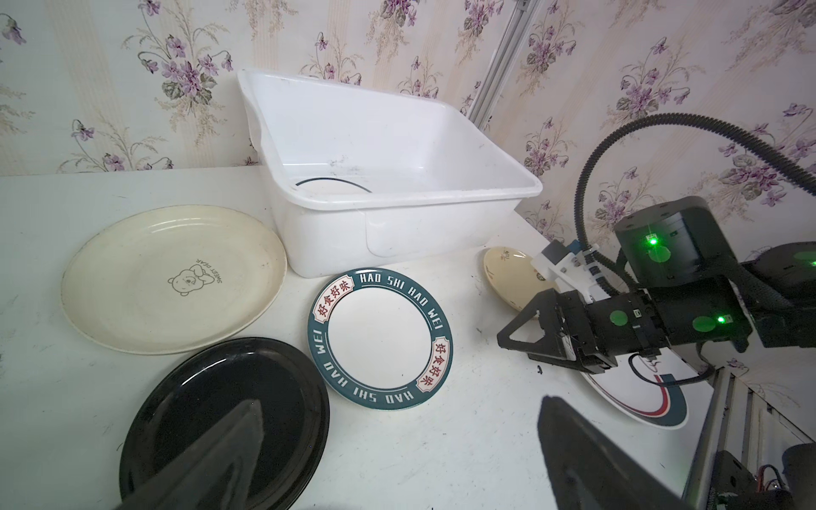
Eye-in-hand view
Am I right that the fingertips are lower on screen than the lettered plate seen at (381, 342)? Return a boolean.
True

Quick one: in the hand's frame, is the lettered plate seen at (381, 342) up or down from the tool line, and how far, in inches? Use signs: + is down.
+6.4

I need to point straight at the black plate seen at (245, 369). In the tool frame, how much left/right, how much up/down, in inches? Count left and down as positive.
+5.9, +5.2

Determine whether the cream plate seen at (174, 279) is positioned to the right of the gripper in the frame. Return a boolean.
False

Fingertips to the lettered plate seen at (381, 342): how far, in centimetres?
26.3

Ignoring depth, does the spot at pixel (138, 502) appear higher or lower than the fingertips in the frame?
Lower

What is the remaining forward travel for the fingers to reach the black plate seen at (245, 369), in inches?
5.6

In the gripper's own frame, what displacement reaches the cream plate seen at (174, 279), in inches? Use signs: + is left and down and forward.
+10.1, +3.3, +8.6

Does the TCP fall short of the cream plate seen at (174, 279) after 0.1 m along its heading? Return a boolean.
True

